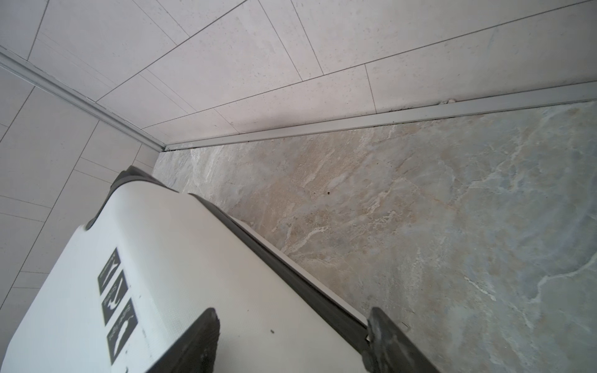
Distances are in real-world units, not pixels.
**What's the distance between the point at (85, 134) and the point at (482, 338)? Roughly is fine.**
Just about 94 cm.

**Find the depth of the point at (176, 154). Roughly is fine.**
66 cm, roughly.

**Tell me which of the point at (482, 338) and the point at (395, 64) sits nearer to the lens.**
Looks like the point at (482, 338).

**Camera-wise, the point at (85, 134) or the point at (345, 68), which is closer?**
The closer one is the point at (345, 68).

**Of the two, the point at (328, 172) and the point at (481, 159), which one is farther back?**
Probably the point at (328, 172).

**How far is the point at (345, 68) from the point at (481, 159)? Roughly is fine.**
Around 20 cm.

